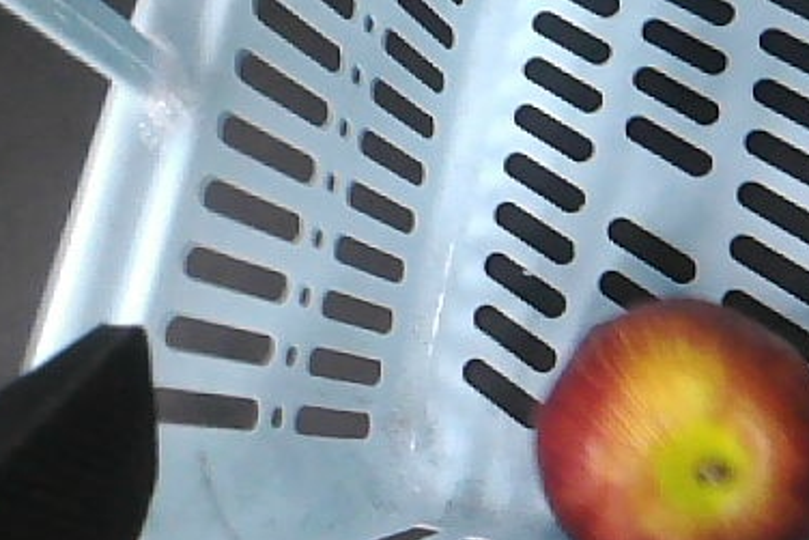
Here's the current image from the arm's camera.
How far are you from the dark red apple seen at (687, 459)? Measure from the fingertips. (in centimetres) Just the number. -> 15.2
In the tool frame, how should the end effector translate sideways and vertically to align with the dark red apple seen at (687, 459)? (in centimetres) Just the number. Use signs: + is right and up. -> [4.1, -9.4]
